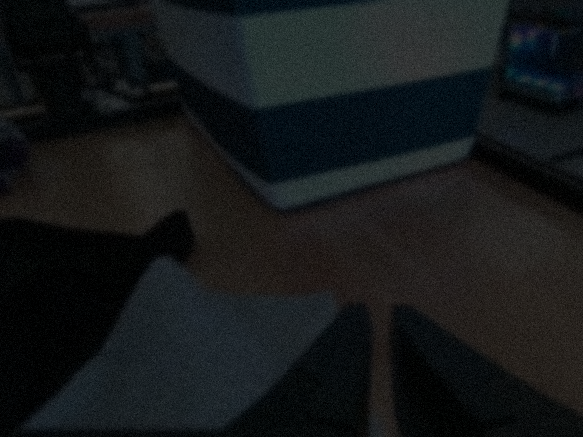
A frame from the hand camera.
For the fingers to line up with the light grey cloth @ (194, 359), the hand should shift 77 mm left.
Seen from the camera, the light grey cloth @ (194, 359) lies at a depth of 244 mm.
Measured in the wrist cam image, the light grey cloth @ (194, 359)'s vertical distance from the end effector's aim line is 81 mm down.
